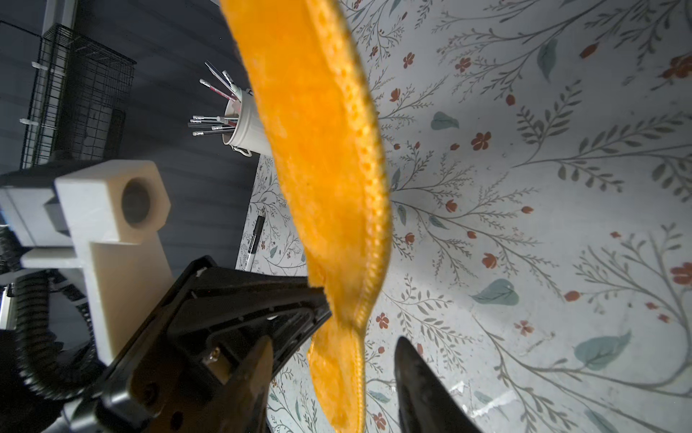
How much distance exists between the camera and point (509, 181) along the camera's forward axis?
20.0 cm

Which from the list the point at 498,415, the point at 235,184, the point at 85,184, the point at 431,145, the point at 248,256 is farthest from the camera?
the point at 235,184

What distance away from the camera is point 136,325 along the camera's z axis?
0.120 meters

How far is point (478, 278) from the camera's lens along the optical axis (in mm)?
209

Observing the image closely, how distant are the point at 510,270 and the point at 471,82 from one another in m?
0.165

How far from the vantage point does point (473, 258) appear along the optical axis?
8.39 inches

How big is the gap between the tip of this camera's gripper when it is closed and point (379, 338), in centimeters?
20.4

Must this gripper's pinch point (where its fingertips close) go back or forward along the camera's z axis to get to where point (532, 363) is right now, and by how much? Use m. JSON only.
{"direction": "forward", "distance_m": 0.080}

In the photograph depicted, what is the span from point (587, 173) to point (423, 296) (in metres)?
0.154

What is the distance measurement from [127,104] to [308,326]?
628mm

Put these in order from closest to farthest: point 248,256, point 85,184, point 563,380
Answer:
point 85,184 → point 563,380 → point 248,256

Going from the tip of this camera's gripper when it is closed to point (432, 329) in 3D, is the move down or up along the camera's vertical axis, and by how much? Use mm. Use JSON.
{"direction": "down", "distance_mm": 54}

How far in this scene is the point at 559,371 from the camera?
0.164m

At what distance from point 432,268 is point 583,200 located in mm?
120

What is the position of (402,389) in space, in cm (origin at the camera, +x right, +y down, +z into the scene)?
(2.3, 5.7, 8.4)

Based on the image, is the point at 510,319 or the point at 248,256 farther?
the point at 248,256

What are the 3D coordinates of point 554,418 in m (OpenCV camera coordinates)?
(0.148, 0.129, 0.163)

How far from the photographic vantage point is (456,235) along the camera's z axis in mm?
227

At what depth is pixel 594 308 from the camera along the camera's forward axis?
0.156 m

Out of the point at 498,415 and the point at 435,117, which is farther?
the point at 435,117

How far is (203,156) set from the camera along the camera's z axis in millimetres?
609

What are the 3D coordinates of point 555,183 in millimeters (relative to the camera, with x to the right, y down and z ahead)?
(163, -20, 178)

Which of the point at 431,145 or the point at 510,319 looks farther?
the point at 431,145

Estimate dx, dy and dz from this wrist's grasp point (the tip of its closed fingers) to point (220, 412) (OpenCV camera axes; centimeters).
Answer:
(-3.0, -0.4, -3.4)

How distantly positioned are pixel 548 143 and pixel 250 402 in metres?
0.241

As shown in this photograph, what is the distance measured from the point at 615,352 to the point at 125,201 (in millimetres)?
278

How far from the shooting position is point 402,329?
10.05 inches
